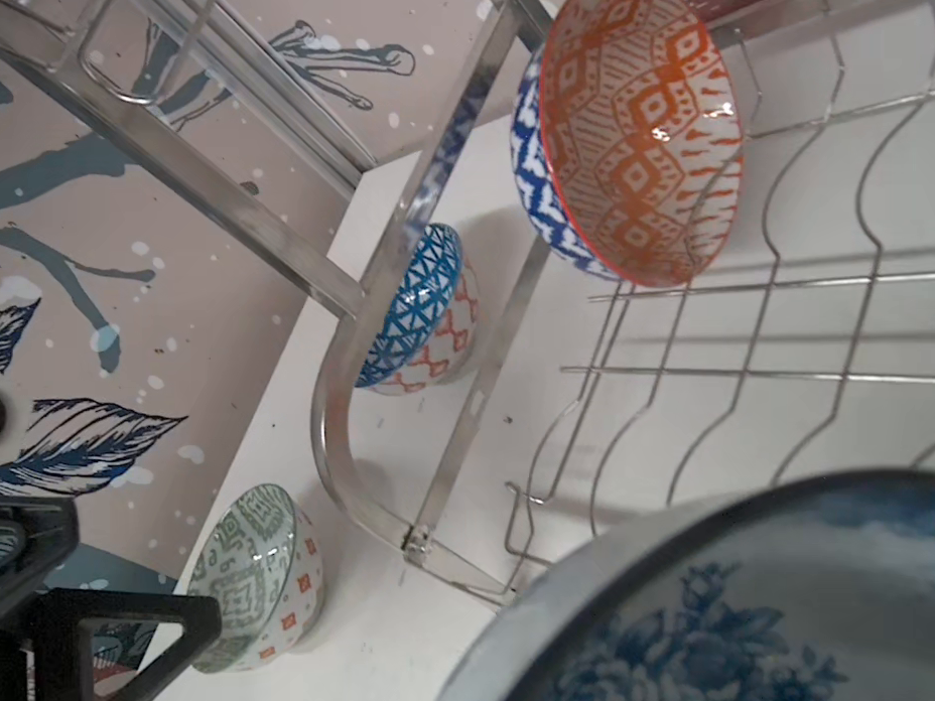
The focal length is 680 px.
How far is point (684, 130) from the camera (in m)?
0.310
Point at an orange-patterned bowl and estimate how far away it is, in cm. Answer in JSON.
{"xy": [638, 99], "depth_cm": 31.1}
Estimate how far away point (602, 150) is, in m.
0.319
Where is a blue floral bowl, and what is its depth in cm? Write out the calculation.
Location: (430, 283)
Opposite edges: (385, 379), (454, 229)
Apparent span = sqrt((454 - 385)^2 + (379 - 229)^2) = 165 px
Physical span: about 10.2 cm
Depth = focal length * physical span / apparent span = 680 * 10.2 / 165 = 42.0 cm
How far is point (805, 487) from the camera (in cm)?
8.3
